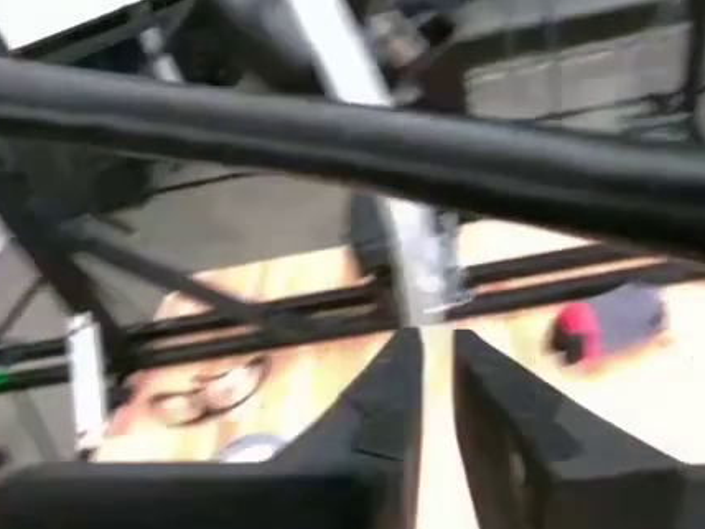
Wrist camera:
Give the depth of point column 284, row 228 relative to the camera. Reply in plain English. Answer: Close to 2338 millimetres.
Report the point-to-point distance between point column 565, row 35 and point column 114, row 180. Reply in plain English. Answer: Straight line: 2453 millimetres.
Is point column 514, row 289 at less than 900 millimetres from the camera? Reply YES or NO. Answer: YES
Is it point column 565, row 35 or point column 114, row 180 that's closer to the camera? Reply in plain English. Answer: The closer one is point column 565, row 35.
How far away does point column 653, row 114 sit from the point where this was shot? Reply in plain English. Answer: Its depth is about 2300 millimetres.
